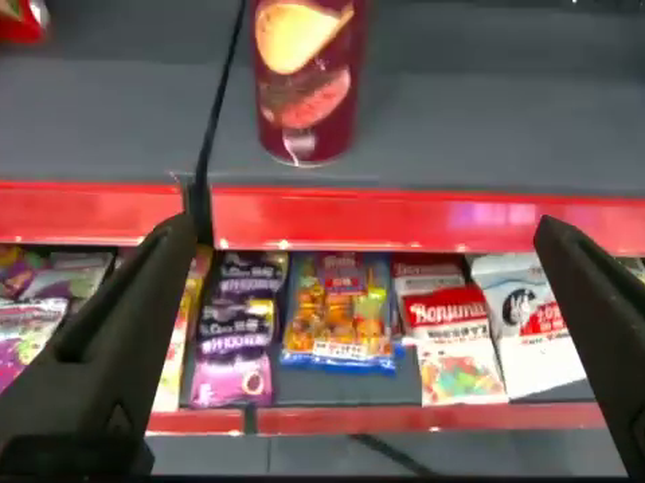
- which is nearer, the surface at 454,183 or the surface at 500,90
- the surface at 454,183
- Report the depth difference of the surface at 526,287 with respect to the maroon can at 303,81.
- 16.6 in
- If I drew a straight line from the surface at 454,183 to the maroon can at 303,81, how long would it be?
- 4.5 in
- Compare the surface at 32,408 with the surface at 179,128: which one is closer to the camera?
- the surface at 32,408
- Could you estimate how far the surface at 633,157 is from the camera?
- 12.1 in
